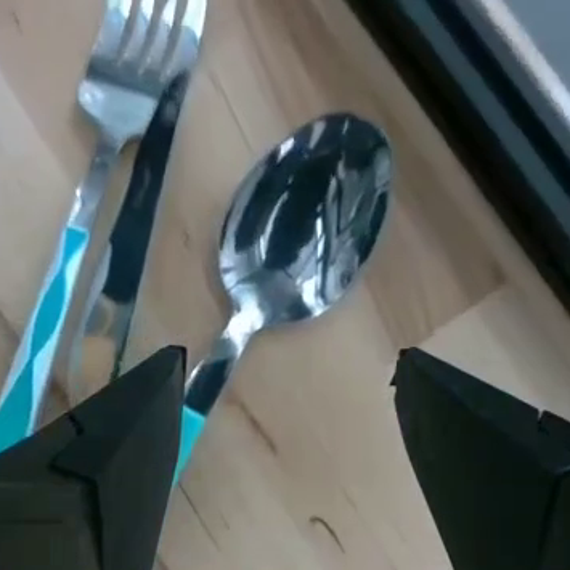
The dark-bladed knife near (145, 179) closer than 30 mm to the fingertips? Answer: no
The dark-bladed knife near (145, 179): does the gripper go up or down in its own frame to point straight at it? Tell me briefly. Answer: Go up.
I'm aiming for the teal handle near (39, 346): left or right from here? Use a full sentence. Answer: Aligning the TCP with the teal handle near (39, 346) requires a shift to the left.
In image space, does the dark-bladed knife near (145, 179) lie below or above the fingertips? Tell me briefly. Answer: The dark-bladed knife near (145, 179) appears above the fingertips in the picture.
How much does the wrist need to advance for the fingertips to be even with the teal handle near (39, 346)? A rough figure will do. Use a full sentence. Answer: The axial distance from the jaws to the teal handle near (39, 346) is 0.02 m.
